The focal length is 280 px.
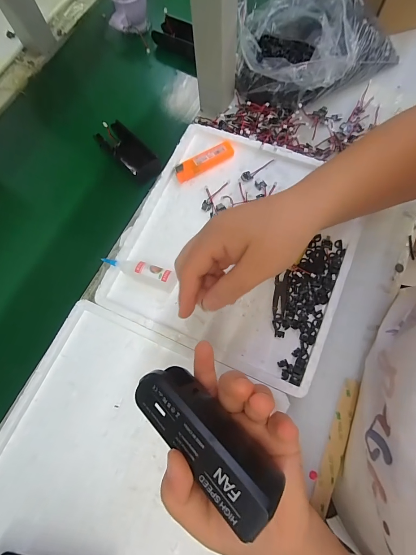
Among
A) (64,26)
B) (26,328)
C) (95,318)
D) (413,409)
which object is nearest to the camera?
(413,409)

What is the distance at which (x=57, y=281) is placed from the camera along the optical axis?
45.9cm

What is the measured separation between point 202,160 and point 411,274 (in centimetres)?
110.8

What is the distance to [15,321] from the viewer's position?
1.358 ft

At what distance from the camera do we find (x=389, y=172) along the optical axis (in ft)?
0.847

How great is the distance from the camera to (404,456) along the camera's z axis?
0.622 feet

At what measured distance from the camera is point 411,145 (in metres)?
0.255

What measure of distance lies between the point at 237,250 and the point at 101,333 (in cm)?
19.7

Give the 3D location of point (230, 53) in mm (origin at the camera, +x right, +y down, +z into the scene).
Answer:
(29, -294, 369)

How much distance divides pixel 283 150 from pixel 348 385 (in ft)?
0.945

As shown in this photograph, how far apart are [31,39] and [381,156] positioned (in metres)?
0.579

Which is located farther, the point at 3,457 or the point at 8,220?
the point at 8,220

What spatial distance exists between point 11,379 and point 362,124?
59.8 centimetres

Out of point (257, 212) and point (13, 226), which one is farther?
point (13, 226)

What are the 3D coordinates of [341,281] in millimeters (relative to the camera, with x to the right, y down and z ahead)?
(147, 5, 309)

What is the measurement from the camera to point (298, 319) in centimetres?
30.7

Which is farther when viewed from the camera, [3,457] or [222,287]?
[3,457]

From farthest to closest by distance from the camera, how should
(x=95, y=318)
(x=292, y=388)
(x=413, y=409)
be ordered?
(x=95, y=318), (x=292, y=388), (x=413, y=409)

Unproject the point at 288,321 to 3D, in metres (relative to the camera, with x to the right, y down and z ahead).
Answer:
(0.087, 0.048, 0.304)

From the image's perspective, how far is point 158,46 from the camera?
48.0cm

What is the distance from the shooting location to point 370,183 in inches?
9.84

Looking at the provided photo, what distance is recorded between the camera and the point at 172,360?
0.980 ft

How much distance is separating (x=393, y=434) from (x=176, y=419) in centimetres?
15.9
